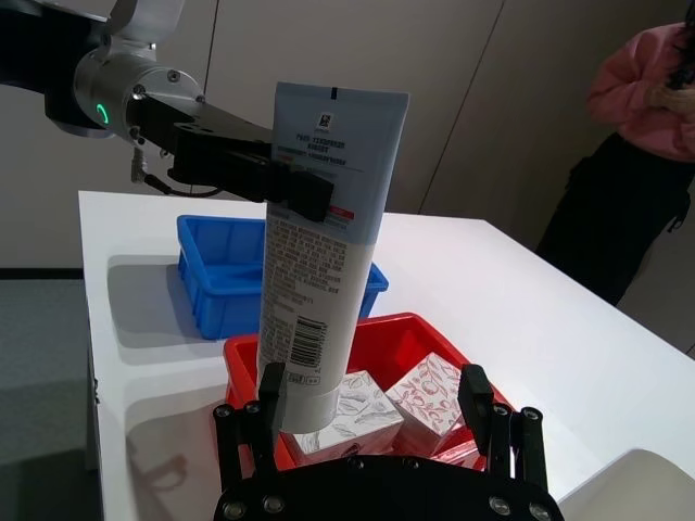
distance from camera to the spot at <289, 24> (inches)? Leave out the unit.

53.2

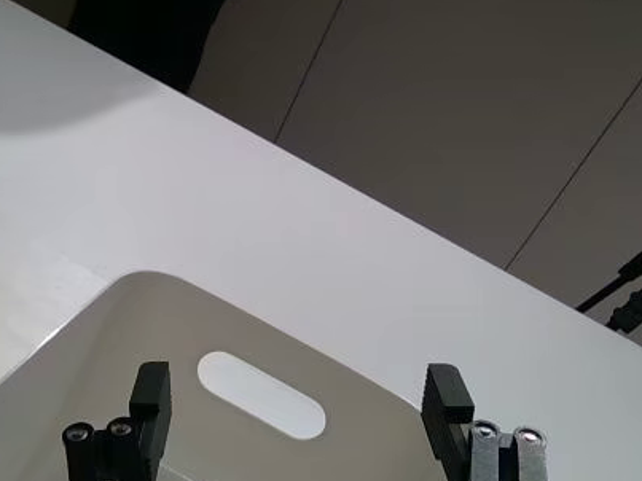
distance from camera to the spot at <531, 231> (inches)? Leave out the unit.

80.4

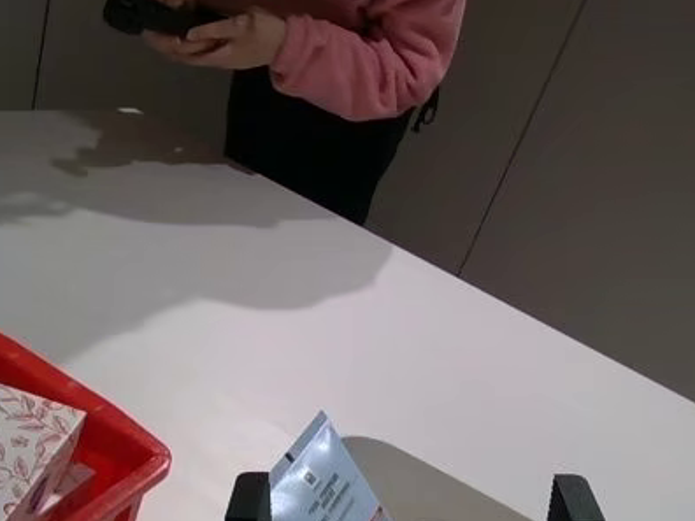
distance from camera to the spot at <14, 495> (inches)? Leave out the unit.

12.0

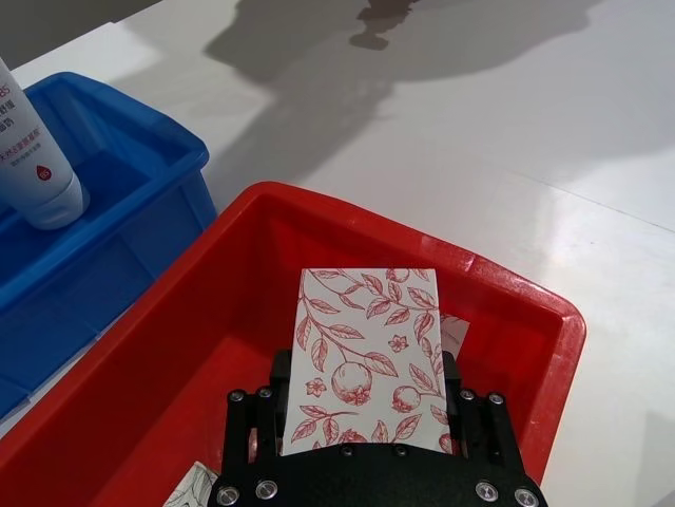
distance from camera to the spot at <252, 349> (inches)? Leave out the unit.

9.9

